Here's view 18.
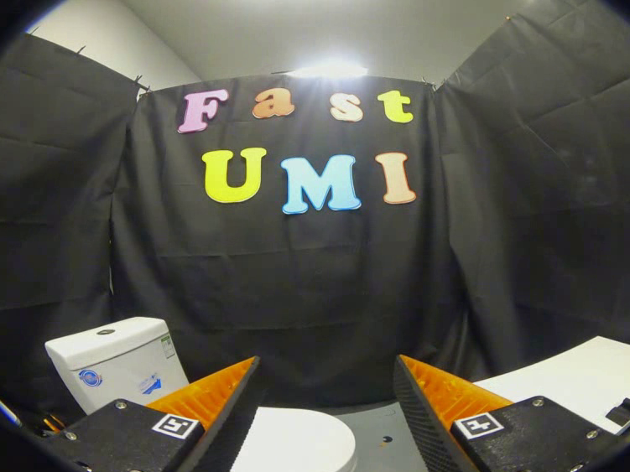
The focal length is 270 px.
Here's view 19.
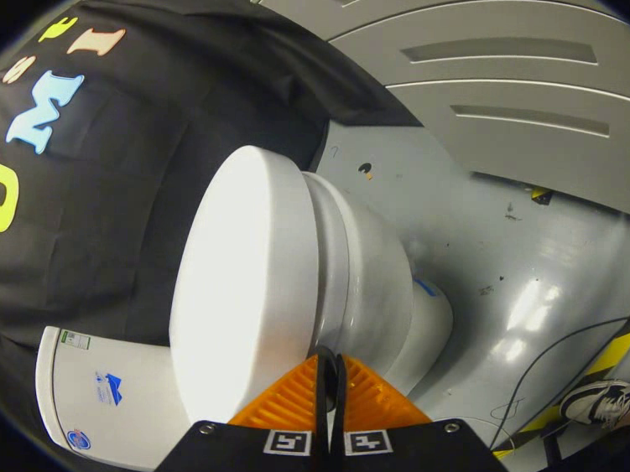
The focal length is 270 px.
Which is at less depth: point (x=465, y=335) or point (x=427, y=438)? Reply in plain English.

Going with point (x=427, y=438).

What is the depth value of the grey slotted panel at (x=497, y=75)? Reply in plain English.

Estimated at 0.5 ft.

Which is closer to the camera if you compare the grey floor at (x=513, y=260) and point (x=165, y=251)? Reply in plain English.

The nearer one is the grey floor at (x=513, y=260).

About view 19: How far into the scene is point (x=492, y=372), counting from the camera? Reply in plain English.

Maybe 1.1 ft.

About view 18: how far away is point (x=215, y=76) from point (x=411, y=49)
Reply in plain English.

That's roughly 7.5 ft.

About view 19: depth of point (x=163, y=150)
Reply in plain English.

It's roughly 2.5 ft from the lens.

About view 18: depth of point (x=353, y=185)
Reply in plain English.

Approximately 4.0 ft.

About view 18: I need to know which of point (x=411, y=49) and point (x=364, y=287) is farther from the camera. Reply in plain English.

The more distant is point (x=411, y=49).

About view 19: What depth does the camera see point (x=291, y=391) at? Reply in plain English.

It's 0.3 ft away.

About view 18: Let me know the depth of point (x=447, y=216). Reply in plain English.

3.7 ft or so.

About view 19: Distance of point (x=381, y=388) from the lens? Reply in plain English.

Close to 0.3 ft.

